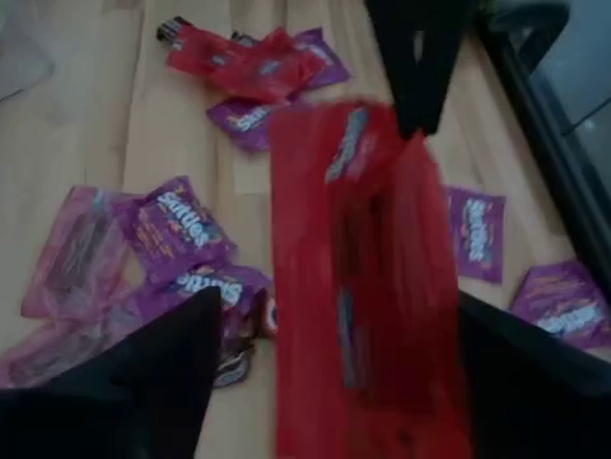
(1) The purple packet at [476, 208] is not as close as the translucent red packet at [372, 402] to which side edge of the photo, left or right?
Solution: left
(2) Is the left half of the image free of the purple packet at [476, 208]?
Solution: yes
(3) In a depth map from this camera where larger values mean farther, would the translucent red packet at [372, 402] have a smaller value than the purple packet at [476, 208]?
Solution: yes
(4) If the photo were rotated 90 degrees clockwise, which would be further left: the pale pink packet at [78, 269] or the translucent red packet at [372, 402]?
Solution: the translucent red packet
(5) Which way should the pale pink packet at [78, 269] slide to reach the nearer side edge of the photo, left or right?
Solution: left
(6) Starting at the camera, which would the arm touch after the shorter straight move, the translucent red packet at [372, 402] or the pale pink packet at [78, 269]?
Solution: the translucent red packet
